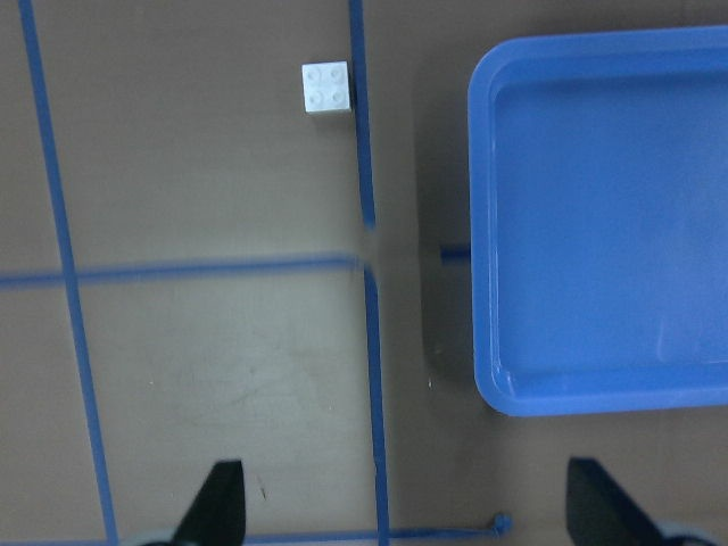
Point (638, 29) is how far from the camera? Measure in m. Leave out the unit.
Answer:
0.382
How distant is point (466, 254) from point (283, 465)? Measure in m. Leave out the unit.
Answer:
0.238
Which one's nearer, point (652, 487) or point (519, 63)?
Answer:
point (519, 63)
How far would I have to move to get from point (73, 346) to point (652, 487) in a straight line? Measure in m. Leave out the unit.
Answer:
0.504
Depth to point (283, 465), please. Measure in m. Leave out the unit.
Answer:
0.454
